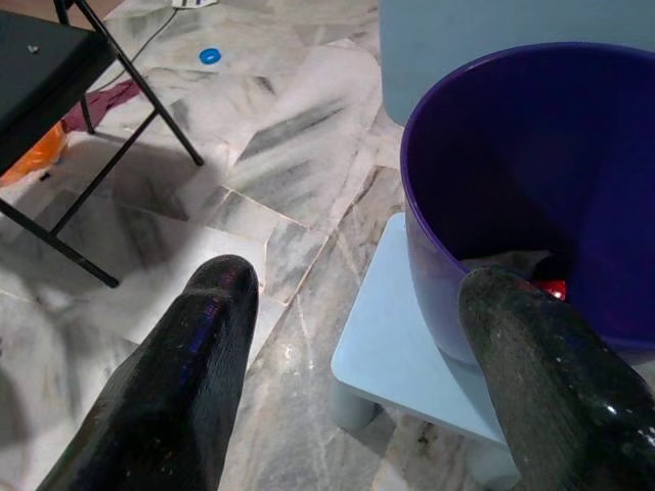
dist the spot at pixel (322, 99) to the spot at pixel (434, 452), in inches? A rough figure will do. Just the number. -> 39
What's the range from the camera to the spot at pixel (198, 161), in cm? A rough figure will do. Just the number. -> 116
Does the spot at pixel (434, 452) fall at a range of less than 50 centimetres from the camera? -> no
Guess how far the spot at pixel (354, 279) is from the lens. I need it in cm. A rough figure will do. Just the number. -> 93
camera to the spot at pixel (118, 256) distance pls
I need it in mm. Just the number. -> 1029
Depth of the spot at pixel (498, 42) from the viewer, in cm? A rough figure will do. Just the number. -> 42
